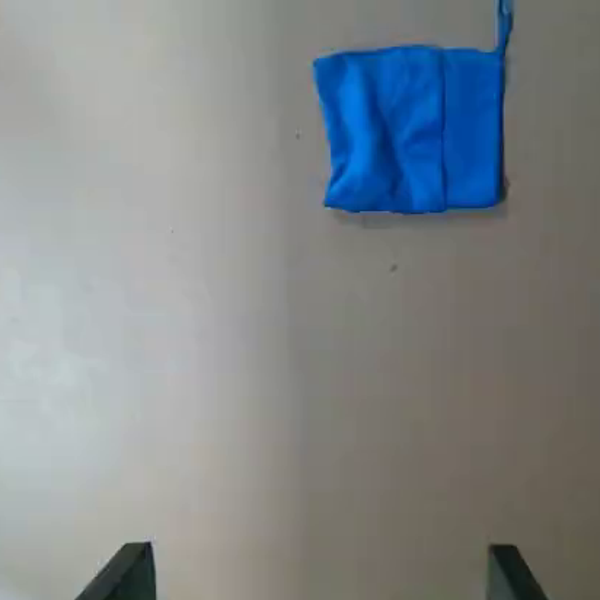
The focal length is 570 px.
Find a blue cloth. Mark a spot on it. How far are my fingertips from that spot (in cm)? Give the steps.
Where the fingertips would meet: pixel (324, 549), depth ≈ 15.6 cm
Blue cloth: pixel (414, 112), depth ≈ 52.8 cm
Ahead = object depth - fingertip depth = 52.8 - 15.6 = 37.2 cm
Right of the fingertips ≈ 6.4 cm
Down from the fingertips ≈ -27.9 cm
Total distance = √(ahead² + right² + down²) = √(37.2² + 6.4² + (-27.9)²) = 46.9 cm
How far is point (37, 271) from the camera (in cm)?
58.0
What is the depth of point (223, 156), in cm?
54.9
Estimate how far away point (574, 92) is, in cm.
52.8
